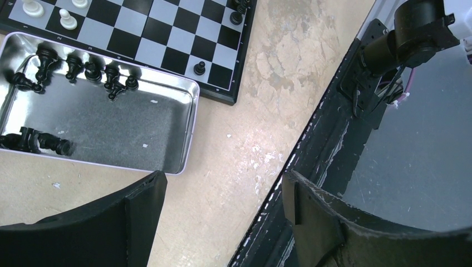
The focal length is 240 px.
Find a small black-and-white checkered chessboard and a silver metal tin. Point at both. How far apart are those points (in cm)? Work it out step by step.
Small black-and-white checkered chessboard: at (166, 34), depth ≈ 31.5 cm
Silver metal tin: at (130, 133), depth ≈ 29.4 cm
Gap across the image ≈ 13.6 cm
Depth gap = 31.5 - 29.4 = 2.1 cm
Straight-line distance = √(gap across the image² + depth gap²) = √(13.6² + 2.1²) = 13.8 cm
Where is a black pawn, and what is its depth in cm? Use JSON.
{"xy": [198, 68], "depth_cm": 31.1}
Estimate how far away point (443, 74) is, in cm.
54.4
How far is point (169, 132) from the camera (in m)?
0.311
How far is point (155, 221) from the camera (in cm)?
12.7
